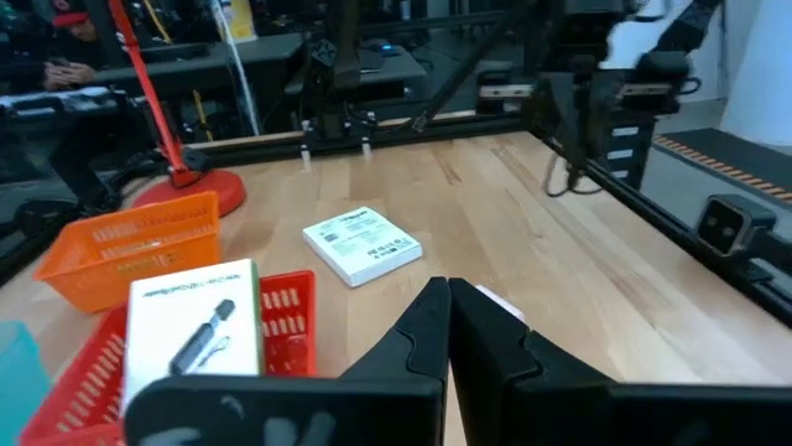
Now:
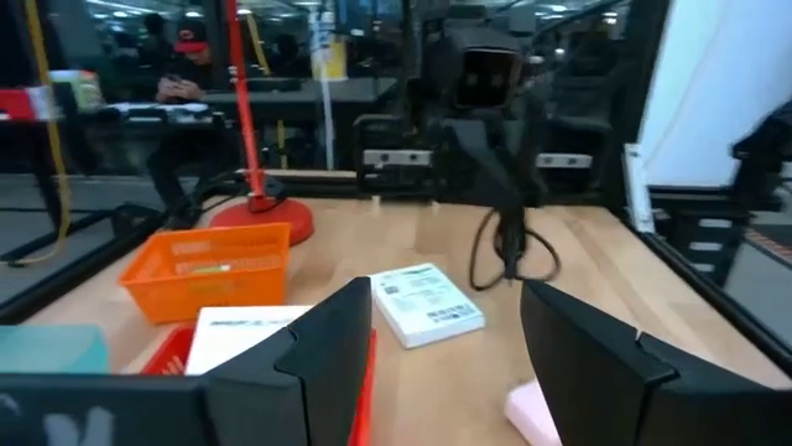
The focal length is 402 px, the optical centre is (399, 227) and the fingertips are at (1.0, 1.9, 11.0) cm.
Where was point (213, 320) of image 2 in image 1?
[146, 291]
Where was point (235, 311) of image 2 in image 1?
[168, 278]
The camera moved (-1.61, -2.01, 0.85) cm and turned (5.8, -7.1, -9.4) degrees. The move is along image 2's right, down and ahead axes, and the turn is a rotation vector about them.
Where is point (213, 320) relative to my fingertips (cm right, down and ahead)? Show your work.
Match in image 1: (146, 291)
Lens distortion: small
With the camera's turn undone = (146, 291) rotated by (-5.8, 7.1, 9.4) degrees = (198, 291)
Shift in y = 291 - 320 = -29 px
Pixels from centre = 291 - 227 = 64 px
Depth = (focal length * move down - pixels from centre * move ahead) / shift = (402 * (-2.01) - 64 * 0.85) / (-29) = (-808.02 - 54.4) / (-29) = -862.42 / (-29) = 29.7 cm
Right of the camera = (x - centre x) * depth / focal length = (213 - 399) * 29.7 / 402 = -13.7 cm
Down from the camera = (y - centre y) * depth / focal length = (320 - 227) * 29.7 / 402 = 6.9 cm
Offset = (right, down, depth) - fingertips = (-13.7, 6.9, 29.7) - (1.0, 1.9, 11.0) = (-14.7, 5.0, 18.7) cm
Between the fingers? no
